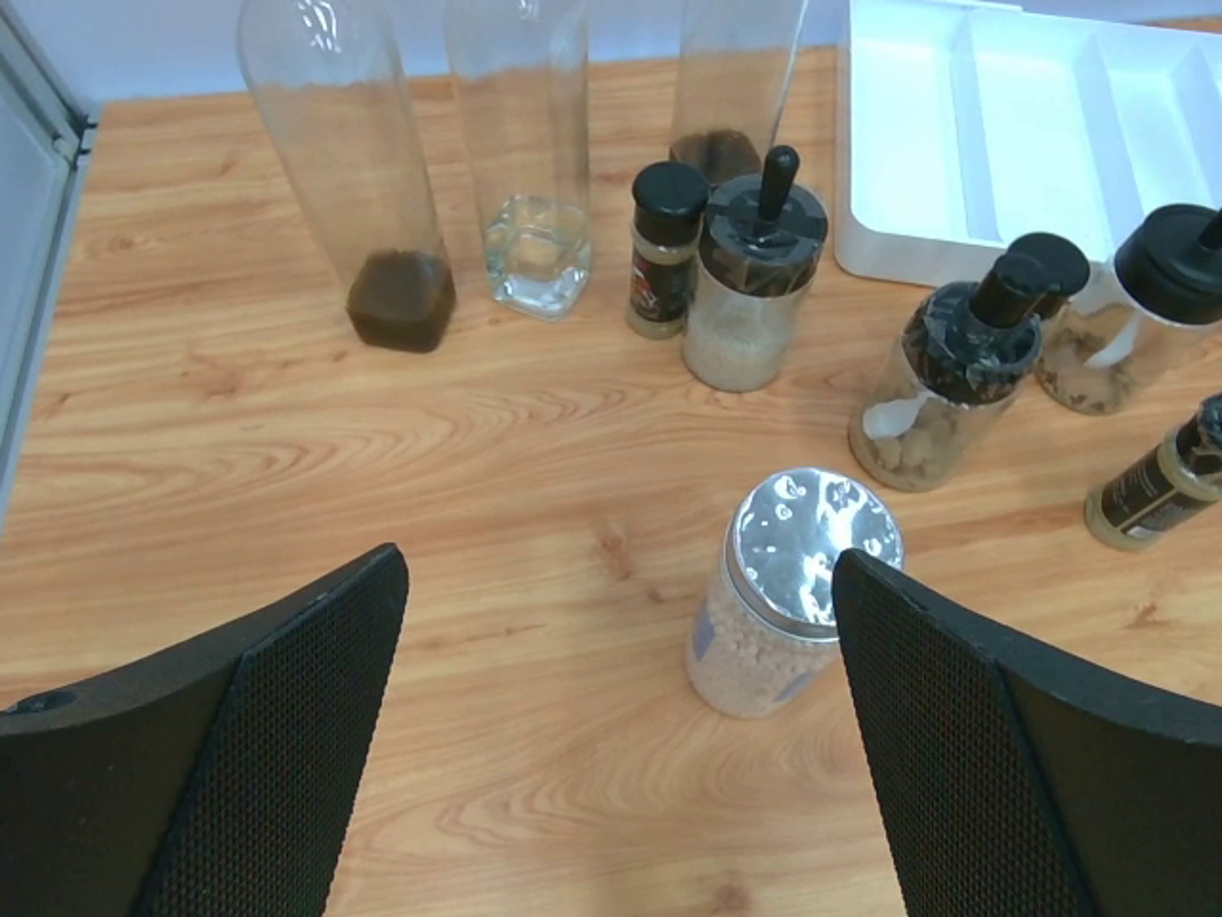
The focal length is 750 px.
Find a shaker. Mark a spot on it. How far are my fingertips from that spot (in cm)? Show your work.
Where the fingertips would meet: pixel (618, 567), depth ≈ 14.9 cm
Shaker: pixel (766, 224), depth ≈ 36.3 cm
Forward = object depth - fingertip depth = 36.3 - 14.9 = 21.4 cm
Right of the fingertips ≈ 7.1 cm
Down from the fingertips ≈ -13.7 cm
Straight-line distance = sqrt(forward^2 + right^2 + down^2) = sqrt(21.4^2 + 7.1^2 + (-13.7)^2) = 26.4 cm
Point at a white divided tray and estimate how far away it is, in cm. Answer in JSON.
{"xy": [999, 123], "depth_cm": 57.1}
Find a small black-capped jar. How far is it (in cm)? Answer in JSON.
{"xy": [669, 190], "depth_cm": 38.2}
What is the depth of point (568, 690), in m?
0.364
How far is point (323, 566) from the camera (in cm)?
39.0
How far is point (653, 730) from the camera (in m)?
0.356
